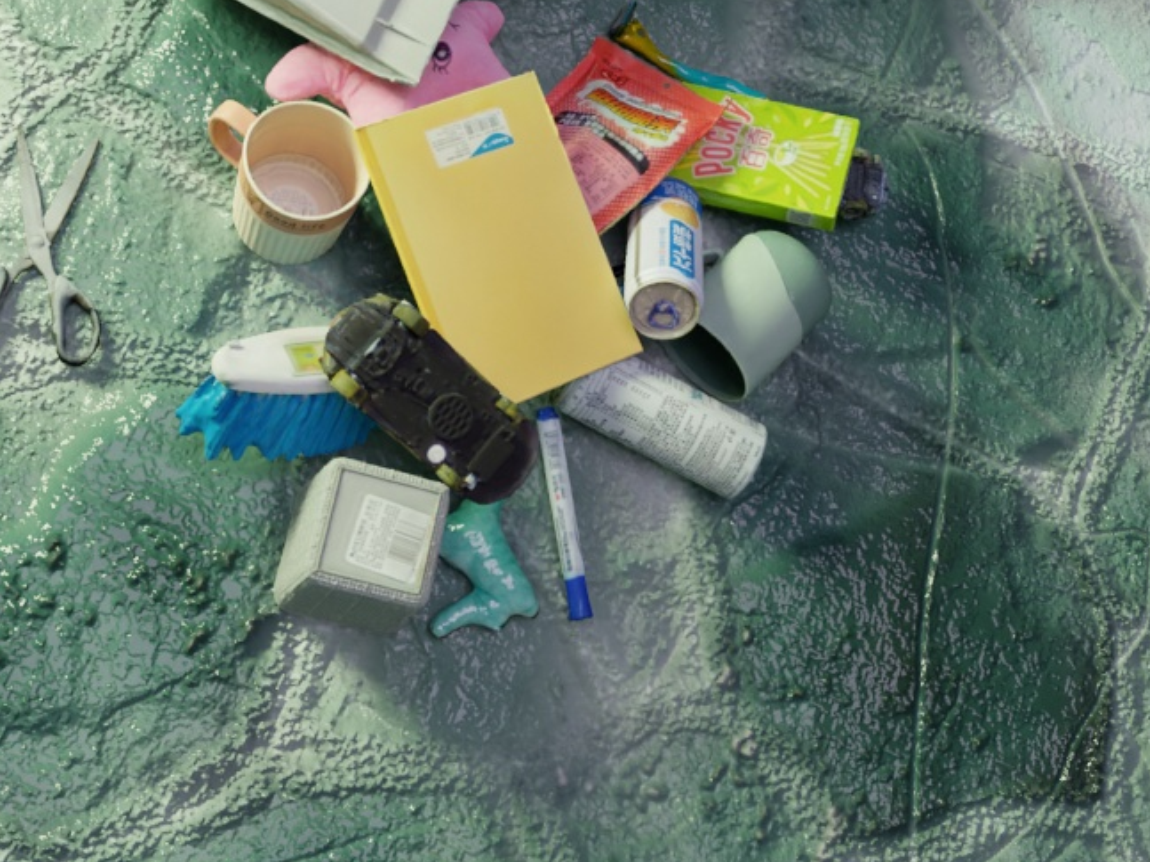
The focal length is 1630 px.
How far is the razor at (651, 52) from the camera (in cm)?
124.7
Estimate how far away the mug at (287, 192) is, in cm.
109.7
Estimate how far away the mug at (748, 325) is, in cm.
117.1
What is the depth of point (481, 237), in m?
1.077
